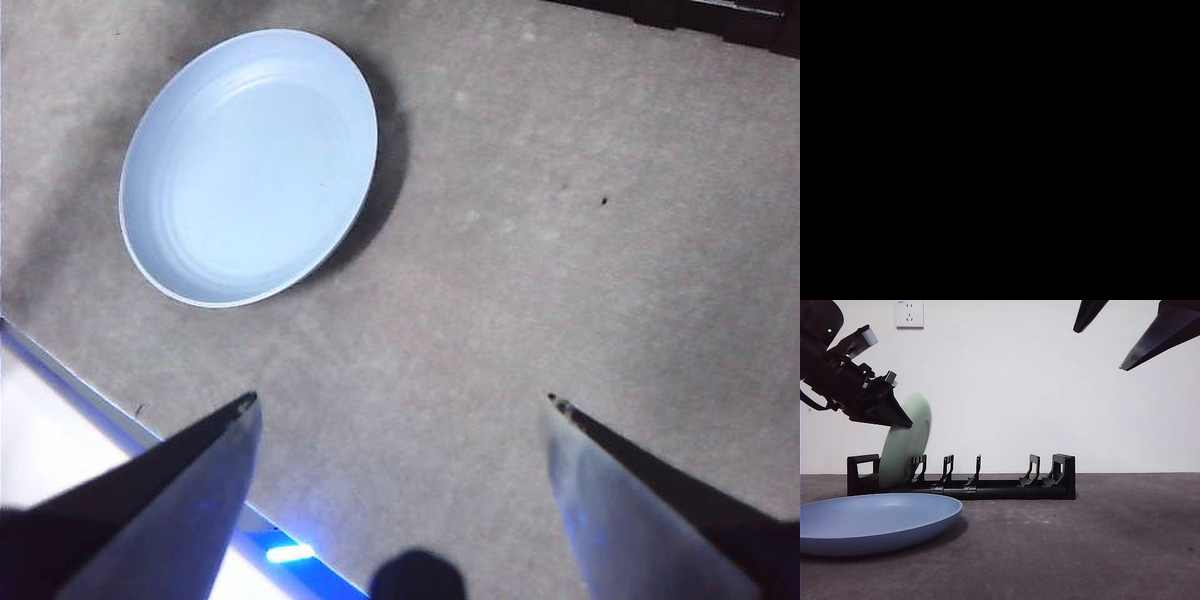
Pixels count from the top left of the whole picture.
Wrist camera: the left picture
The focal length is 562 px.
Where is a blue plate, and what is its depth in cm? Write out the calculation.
Position in the image: (250, 163)
Edge pixels: (149, 280), (348, 56)
Size in the image = √((348 - 149)² + (280 - 56)²) = 300 px
True size ≈ 19.8 cm
Distance = focal length × true size / size in the image = 562 × 19.8 / 300 = 37.1 cm
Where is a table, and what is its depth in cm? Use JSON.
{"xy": [551, 275], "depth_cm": 31.7}
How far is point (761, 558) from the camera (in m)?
0.066
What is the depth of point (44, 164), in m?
0.476
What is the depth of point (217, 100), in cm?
42.1
